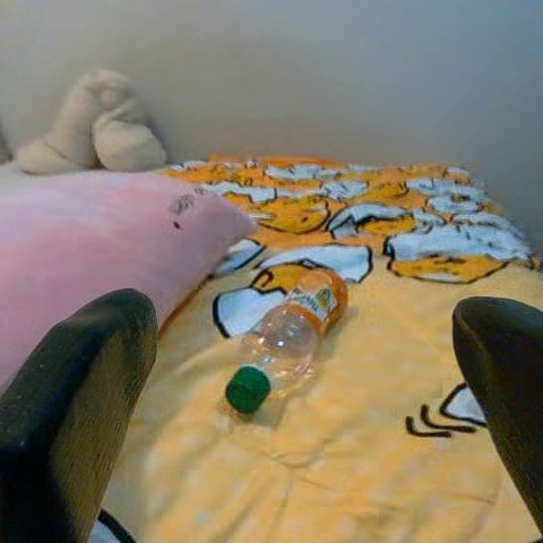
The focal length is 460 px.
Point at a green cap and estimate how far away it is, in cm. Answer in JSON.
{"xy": [246, 390], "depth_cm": 33.7}
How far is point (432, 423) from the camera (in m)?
0.32
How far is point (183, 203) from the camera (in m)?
0.49
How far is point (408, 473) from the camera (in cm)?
28.7
